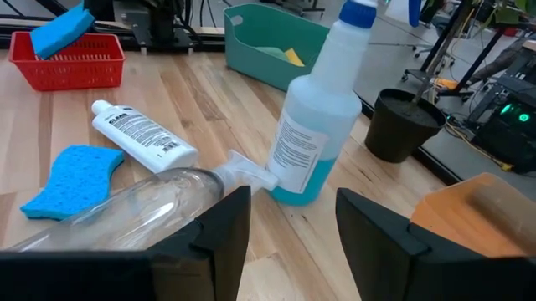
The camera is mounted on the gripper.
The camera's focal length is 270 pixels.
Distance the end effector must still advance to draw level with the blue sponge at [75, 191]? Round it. approx. 17 cm
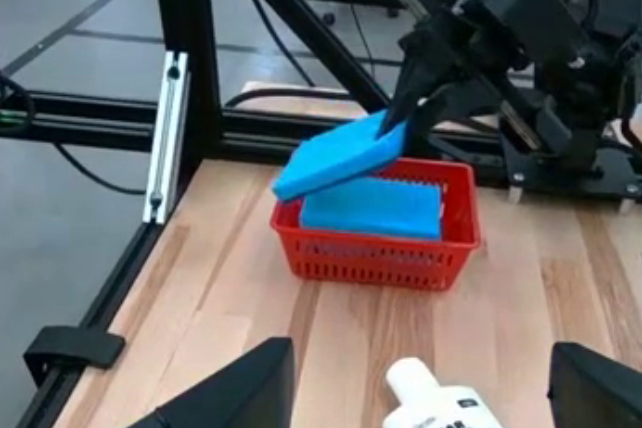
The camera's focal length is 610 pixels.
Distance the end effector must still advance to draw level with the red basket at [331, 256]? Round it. approx. 33 cm
